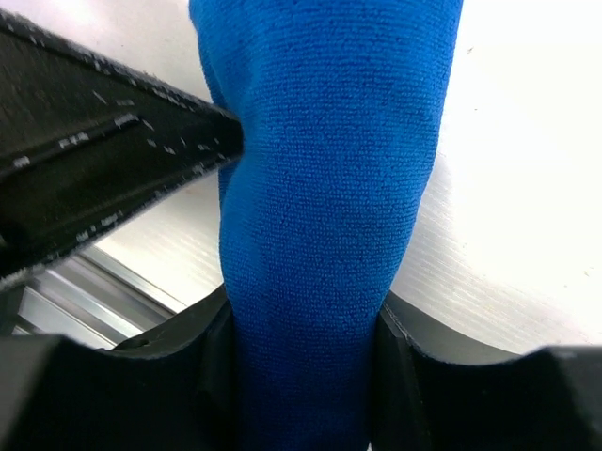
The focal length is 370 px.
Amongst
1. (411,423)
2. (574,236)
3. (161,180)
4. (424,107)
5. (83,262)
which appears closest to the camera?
(411,423)

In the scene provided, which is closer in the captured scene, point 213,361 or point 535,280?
point 213,361

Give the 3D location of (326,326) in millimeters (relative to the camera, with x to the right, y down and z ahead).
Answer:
(5, 24, 95)

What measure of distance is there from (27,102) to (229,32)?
0.172 ft

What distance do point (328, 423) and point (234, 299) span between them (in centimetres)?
4.3

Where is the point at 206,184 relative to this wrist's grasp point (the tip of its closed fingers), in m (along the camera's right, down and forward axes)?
(-0.045, -0.039, 0.019)

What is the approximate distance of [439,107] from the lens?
0.097 m

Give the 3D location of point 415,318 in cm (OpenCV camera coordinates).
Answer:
(2.6, 2.2, 9.1)

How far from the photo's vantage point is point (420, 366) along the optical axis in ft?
0.212

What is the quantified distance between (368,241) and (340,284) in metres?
0.013

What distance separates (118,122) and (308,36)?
0.056 meters

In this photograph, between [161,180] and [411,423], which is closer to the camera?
[411,423]

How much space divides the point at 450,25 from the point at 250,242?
0.247 feet

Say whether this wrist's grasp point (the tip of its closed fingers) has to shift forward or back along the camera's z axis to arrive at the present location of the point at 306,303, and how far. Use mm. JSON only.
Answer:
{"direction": "back", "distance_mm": 56}

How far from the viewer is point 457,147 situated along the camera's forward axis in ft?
0.463

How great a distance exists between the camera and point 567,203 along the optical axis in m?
0.137

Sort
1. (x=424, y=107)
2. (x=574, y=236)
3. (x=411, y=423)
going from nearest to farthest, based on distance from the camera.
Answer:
(x=411, y=423)
(x=424, y=107)
(x=574, y=236)

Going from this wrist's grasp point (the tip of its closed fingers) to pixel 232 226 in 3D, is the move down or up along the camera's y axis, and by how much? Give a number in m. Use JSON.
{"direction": "up", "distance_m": 0.019}

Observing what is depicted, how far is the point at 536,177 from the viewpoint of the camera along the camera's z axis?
0.451ft

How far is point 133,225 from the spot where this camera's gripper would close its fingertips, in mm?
95

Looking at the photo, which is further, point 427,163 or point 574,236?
point 574,236

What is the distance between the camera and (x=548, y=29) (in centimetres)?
12.5

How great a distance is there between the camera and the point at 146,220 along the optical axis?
181mm

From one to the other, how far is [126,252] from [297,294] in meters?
0.132

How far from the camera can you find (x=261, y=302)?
0.315 ft

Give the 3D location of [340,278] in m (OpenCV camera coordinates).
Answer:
(0.008, 0.012, 0.094)

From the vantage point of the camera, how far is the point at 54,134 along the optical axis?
0.301 ft
